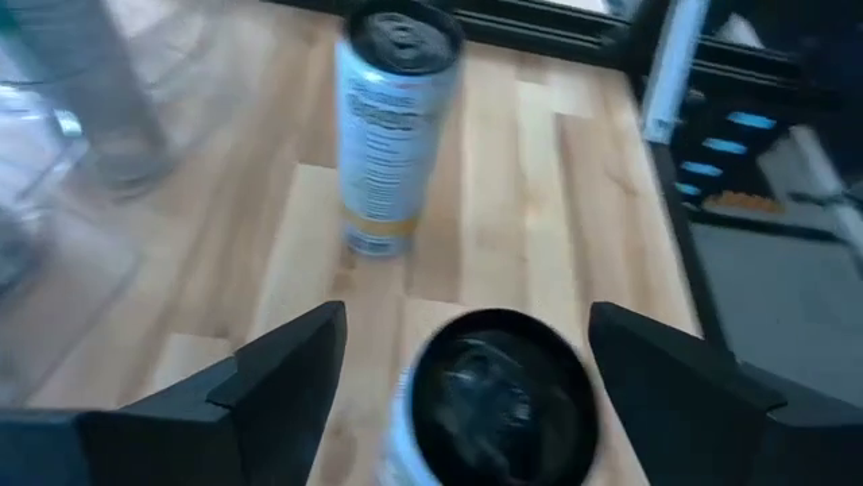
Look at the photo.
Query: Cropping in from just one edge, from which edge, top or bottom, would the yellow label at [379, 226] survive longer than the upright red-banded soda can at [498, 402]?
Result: Bottom
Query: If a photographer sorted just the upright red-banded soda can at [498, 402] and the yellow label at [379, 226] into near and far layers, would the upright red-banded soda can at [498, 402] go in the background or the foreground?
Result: The foreground
